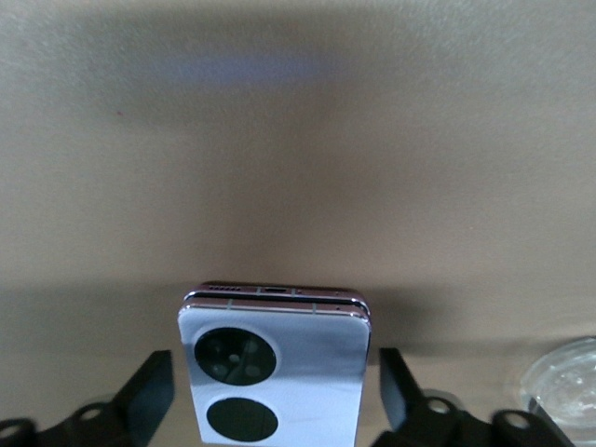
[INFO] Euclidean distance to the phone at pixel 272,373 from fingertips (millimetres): 16
